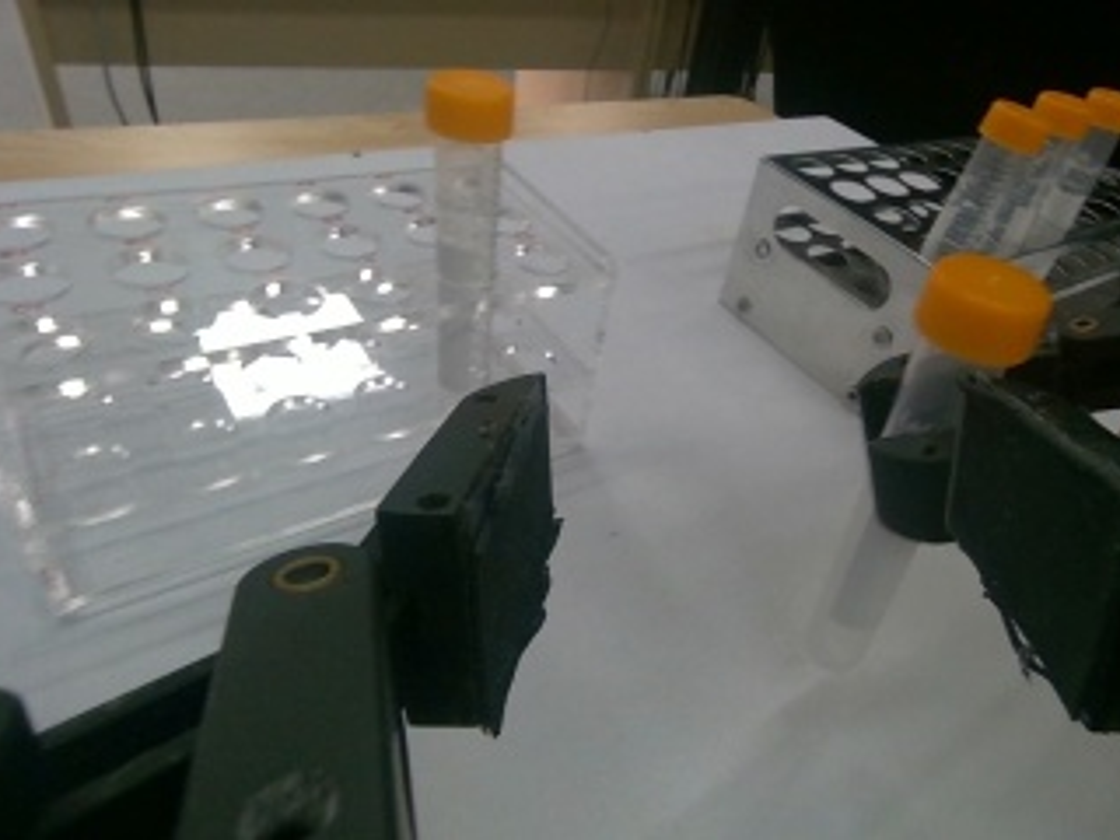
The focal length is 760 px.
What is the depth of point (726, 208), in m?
0.45
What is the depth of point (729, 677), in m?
0.21
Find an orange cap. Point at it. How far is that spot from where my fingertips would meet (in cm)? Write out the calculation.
Where the fingertips would meet: at (744, 463), depth ≈ 11.2 cm
Orange cap: at (467, 96), depth ≈ 17.4 cm
Ahead = object depth - fingertip depth = 17.4 - 11.2 = 6.2 cm
Right of the fingertips ≈ -5.8 cm
Down from the fingertips ≈ -8.1 cm
Distance = √(ahead² + right² + down²) = √(6.2² + (-5.8)² + (-8.1)²) = 11.7 cm
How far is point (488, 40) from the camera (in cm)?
154.3
